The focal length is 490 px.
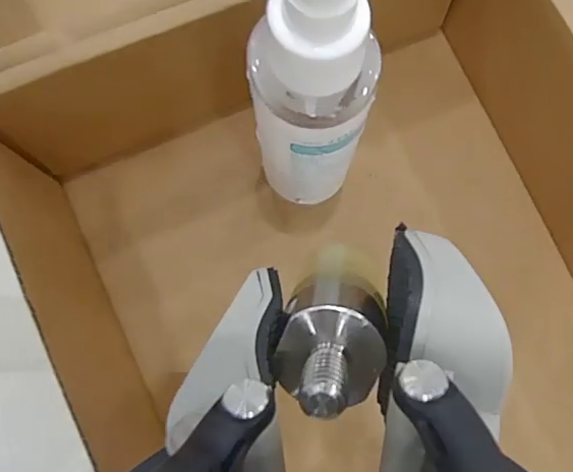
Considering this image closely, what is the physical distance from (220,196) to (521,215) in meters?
0.148

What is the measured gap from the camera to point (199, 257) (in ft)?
0.759

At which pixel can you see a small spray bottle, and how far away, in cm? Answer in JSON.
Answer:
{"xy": [317, 78], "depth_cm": 13.2}

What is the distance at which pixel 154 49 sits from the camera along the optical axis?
190 mm

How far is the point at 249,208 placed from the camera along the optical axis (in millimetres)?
236

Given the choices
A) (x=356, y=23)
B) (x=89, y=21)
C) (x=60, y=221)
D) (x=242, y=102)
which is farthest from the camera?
(x=242, y=102)

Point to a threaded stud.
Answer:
(323,347)

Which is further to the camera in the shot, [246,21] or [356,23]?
[246,21]

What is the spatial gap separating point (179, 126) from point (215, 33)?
57mm

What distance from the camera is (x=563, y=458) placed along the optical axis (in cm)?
20.5

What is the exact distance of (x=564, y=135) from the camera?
198mm

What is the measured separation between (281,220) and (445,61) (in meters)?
0.119

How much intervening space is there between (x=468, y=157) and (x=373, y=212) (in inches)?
2.25

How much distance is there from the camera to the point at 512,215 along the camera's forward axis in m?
0.230

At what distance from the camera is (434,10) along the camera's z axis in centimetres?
23.4

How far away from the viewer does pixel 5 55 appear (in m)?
0.181

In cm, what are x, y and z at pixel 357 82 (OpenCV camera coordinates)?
(1.9, -4.4, 14.1)

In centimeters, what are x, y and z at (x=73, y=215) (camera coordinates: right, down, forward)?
(-9.8, -0.9, 23.6)

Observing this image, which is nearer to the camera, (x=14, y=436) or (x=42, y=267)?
(x=14, y=436)
